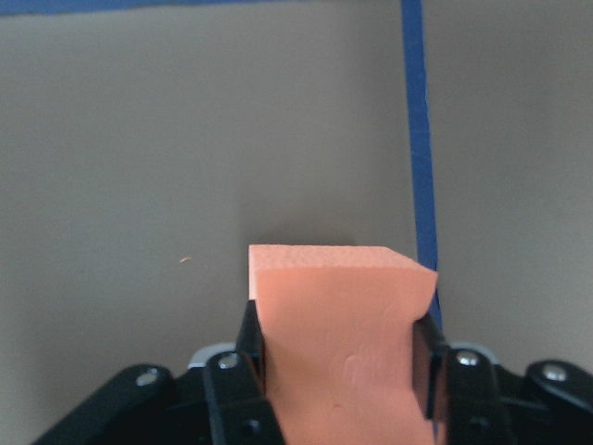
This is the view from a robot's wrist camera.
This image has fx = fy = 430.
The vector from the surface at column 300, row 296 to the surface at column 125, row 386 has a length of 5cm.
The vector from the surface at column 227, row 127 to the surface at column 113, row 252 has a length of 7cm.
The vector from the surface at column 75, row 327 to the surface at column 95, row 428 has a length of 12cm.
Seen from the camera, the surface at column 251, row 180 lies at a depth of 19cm.
The camera is separated from the surface at column 113, row 252 by 19cm.
Looking through the camera, the surface at column 300, row 296 is about 13cm away.
The distance between the lens and the surface at column 75, row 327 is 19cm.
The estimated depth of the surface at column 125, row 386 from the camera is 10cm.
